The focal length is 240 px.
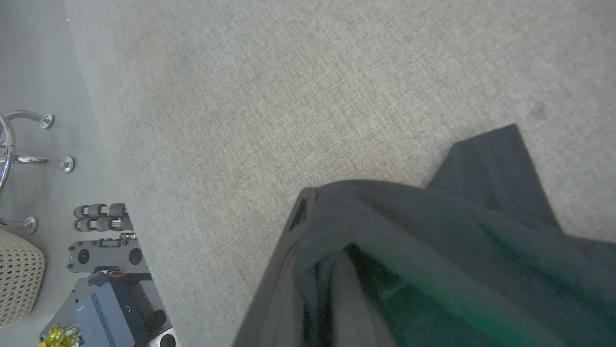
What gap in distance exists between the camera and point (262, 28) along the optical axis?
14.2cm

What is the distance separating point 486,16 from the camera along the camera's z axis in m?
0.118

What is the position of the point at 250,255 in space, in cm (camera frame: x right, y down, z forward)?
(-3.1, 4.6, 13.0)

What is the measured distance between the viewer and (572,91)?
0.104 metres

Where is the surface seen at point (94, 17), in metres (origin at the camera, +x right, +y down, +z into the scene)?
(-0.163, -0.119, 0.174)

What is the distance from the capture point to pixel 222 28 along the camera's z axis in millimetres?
148

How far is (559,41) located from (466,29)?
44mm

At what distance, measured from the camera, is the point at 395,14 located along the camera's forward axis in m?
0.127

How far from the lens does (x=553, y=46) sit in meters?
0.109

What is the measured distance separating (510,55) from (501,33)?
0.51 inches

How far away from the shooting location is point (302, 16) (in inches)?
5.39

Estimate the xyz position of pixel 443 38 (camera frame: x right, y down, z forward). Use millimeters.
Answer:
(71, -69, 120)

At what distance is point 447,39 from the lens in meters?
0.120

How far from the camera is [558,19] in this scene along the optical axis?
0.111m
